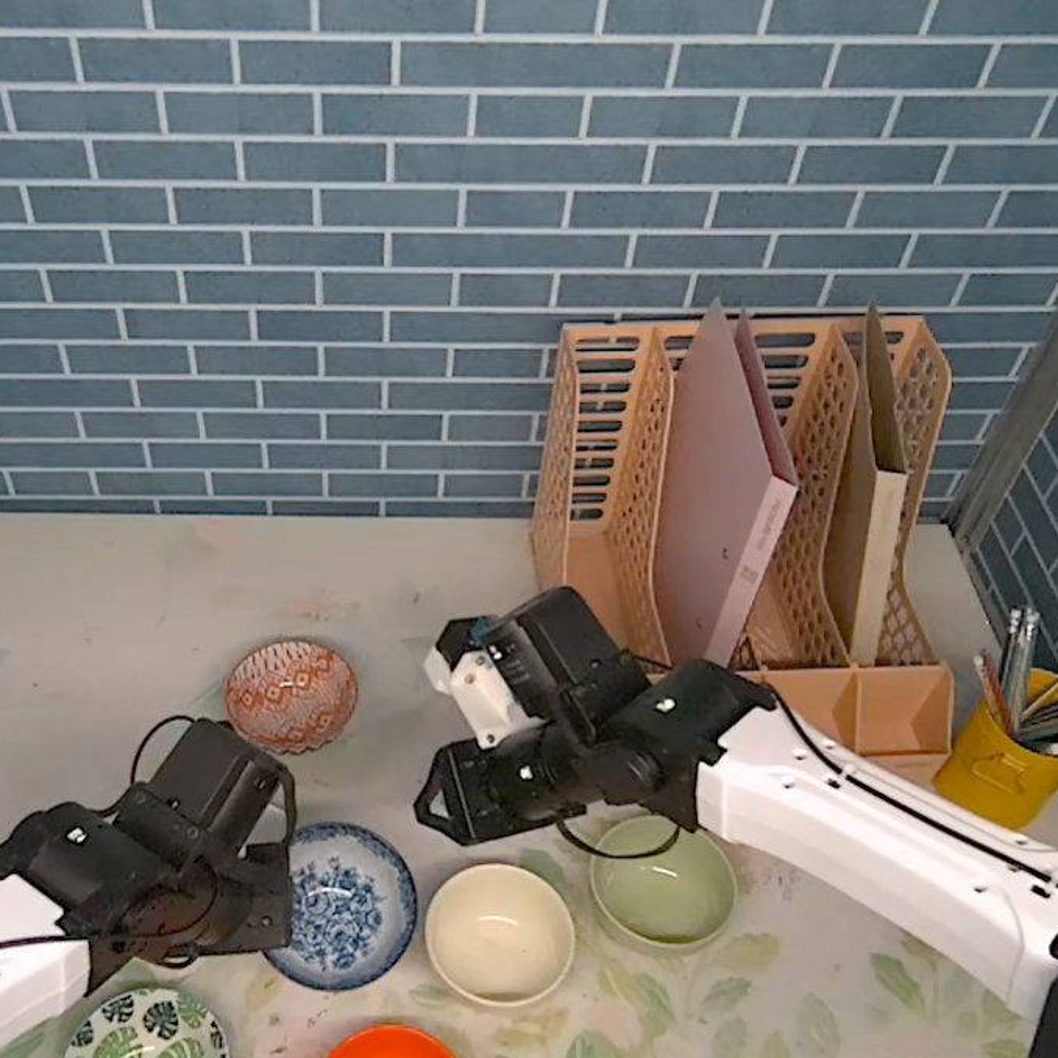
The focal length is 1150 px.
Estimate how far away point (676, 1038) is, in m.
0.888
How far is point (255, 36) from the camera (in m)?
0.882
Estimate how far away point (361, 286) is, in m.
1.044
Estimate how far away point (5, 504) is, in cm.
125.4
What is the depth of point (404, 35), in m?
0.873
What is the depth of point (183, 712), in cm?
108.0
